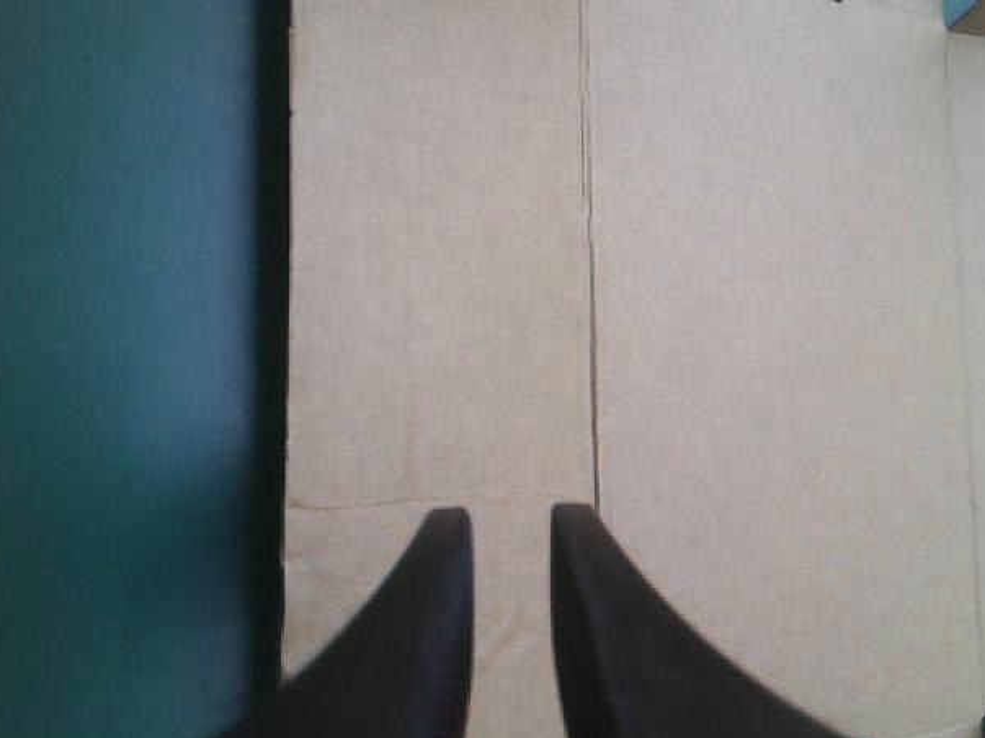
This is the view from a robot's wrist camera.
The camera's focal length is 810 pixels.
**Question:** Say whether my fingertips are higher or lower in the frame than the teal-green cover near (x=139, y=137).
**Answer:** The fingertips are lower in the frame.

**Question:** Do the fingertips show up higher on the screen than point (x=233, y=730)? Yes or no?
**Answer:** Yes.

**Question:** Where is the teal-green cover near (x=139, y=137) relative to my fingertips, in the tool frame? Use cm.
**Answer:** You'd move 8.4 centimetres to the left, 5.2 centimetres up and 9.1 centimetres forward.

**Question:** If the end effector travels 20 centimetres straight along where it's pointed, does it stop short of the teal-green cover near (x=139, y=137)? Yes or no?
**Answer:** No.

